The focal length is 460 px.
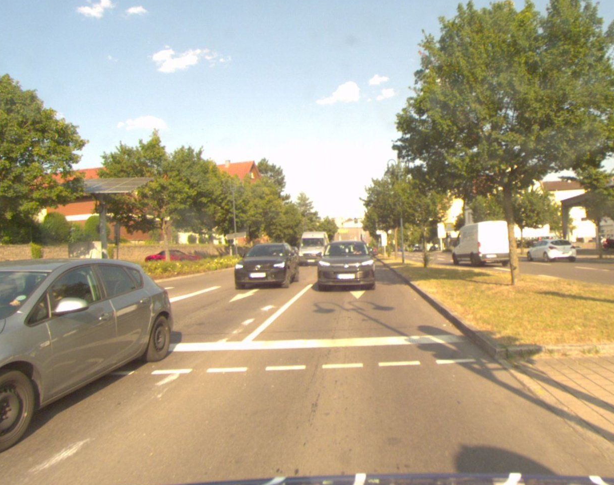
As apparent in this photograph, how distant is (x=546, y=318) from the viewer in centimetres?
798

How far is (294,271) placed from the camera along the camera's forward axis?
1791cm

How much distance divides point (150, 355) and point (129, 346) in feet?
2.02

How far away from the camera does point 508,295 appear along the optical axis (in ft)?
37.4

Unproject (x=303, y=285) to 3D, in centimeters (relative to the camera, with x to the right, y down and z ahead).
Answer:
(0, 169, 1813)

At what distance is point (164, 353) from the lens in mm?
6567

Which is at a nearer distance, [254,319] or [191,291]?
[254,319]

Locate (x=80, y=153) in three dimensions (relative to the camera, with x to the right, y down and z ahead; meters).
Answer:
(-8.78, -3.51, 19.35)

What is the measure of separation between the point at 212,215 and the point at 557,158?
30.5 metres

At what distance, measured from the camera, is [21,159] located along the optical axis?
58.1 ft

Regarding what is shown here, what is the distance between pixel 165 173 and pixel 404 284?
1620 centimetres

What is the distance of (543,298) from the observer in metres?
10.6

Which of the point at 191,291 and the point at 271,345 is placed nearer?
the point at 271,345

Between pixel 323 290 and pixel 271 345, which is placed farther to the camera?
pixel 323 290

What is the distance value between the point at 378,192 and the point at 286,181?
4562 centimetres

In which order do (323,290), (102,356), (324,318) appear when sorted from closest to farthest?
(102,356) < (324,318) < (323,290)

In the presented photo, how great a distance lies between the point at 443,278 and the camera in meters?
17.3

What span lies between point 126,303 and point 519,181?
1082 cm

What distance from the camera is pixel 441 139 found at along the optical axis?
35.6ft

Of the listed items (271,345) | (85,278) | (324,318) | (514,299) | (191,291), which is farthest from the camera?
(191,291)

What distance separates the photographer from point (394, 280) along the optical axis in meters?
18.6

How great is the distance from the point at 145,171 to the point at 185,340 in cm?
2085

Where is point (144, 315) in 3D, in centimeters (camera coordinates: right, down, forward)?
(-203, 95, 616)
